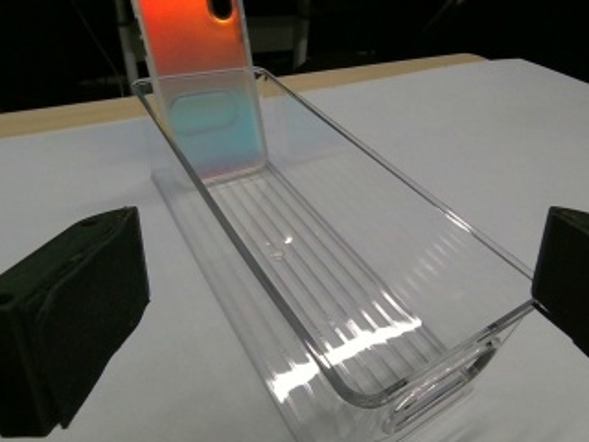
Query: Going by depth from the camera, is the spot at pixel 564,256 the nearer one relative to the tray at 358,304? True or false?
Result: True.
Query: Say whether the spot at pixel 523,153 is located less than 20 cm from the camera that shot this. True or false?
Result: False.
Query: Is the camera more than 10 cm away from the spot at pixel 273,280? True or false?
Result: True.
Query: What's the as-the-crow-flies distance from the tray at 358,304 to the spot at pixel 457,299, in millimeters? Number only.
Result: 56
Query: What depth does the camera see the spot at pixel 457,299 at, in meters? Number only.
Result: 0.202
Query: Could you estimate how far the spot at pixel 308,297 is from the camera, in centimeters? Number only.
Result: 23.3
